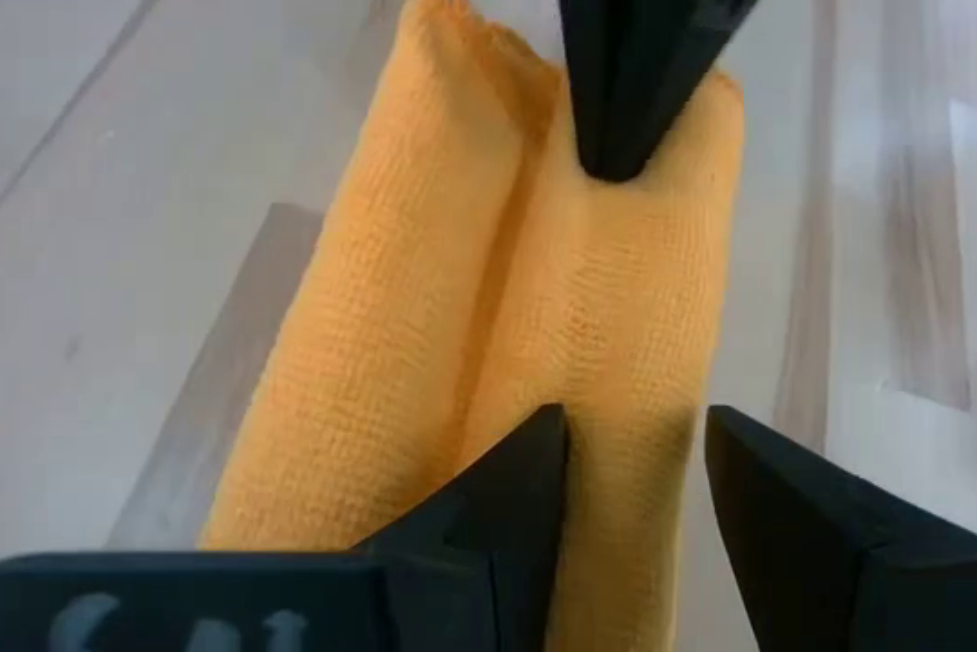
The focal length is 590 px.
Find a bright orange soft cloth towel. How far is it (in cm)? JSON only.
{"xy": [511, 287], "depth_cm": 12.4}
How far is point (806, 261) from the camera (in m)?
0.147
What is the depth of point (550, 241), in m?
0.121
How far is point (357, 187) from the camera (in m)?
0.112
